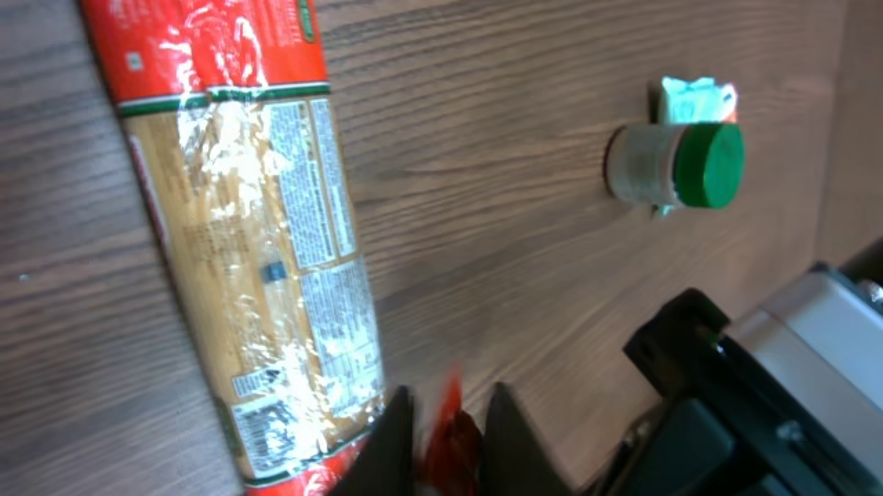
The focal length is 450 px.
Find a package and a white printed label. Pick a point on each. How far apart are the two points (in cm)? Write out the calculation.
Package: at (213, 64), depth ~ 17.0 cm
White printed label: at (335, 183), depth ~ 21.0 cm
Gap across the image ~ 5.5 cm
Depth gap = 21.0 - 17.0 = 4.0 cm
Distance = sqrt(gap across the image**2 + depth gap**2) = sqrt(5.5**2 + 4.0**2) = 6.8 cm
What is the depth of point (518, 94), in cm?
30.9
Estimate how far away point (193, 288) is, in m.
0.19
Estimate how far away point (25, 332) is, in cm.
17.4
